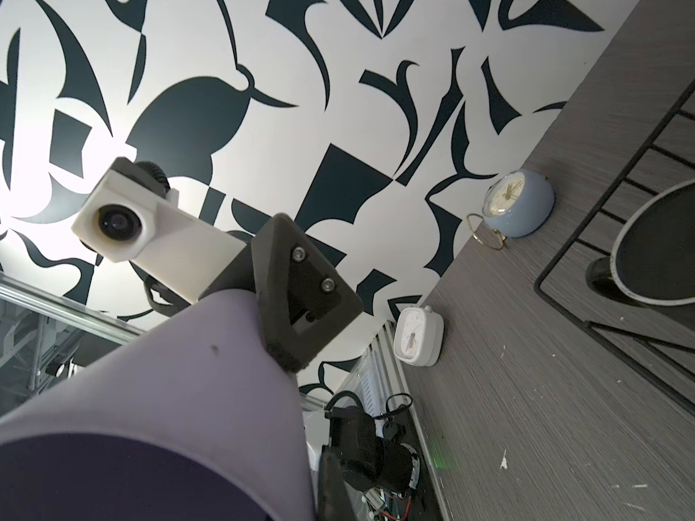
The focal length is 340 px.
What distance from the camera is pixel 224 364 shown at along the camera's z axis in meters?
0.083

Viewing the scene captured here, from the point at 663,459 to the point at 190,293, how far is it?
0.377 m

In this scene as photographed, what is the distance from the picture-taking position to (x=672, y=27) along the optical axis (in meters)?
0.456

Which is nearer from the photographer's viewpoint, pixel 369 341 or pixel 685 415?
pixel 685 415

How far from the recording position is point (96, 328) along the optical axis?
69.2cm

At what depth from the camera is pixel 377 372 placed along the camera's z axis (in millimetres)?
729

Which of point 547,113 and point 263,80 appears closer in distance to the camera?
point 263,80

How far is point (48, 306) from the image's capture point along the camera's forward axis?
66.2cm

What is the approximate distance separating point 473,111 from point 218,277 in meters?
0.584

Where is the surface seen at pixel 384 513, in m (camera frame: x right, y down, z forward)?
(0.051, 0.346, 0.482)

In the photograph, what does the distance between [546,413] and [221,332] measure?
0.400 m

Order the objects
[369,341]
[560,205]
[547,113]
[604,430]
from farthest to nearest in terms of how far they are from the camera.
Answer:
[369,341] → [547,113] → [560,205] → [604,430]

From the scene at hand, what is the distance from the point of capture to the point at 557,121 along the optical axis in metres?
0.561

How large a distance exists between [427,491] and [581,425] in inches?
8.64

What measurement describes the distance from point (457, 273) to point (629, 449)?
347 millimetres

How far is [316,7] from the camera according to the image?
1.752ft

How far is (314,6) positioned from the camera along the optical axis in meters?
0.533

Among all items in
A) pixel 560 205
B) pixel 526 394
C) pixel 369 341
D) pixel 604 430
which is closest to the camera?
pixel 604 430

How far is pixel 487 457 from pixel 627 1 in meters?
0.658

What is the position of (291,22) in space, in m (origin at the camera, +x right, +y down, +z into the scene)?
(-0.092, -0.346, 0.536)

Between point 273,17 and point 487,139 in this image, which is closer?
point 273,17

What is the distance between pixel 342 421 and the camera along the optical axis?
1.552 ft

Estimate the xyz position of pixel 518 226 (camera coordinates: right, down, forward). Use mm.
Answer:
(233, -42, 502)
